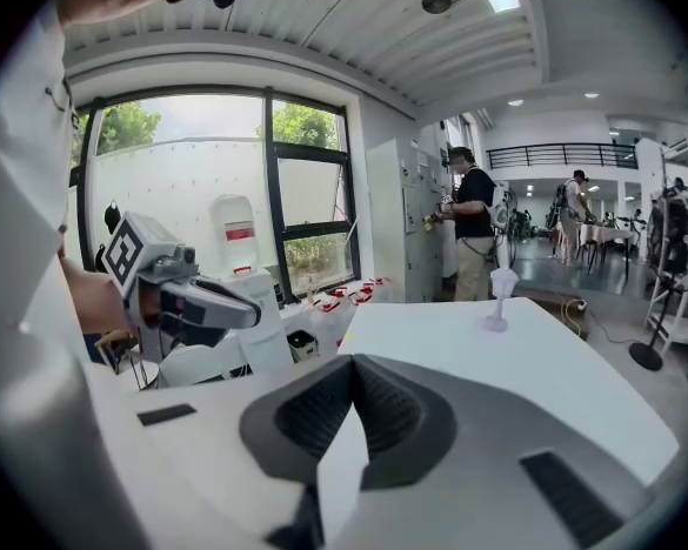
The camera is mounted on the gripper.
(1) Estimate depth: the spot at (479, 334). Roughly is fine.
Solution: 0.4 m.
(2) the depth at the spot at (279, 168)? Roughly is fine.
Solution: 1.5 m.
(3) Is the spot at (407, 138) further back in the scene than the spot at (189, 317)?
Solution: Yes.
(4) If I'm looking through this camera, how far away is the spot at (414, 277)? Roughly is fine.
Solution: 1.8 m.
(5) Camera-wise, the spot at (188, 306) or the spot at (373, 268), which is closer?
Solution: The spot at (188, 306).
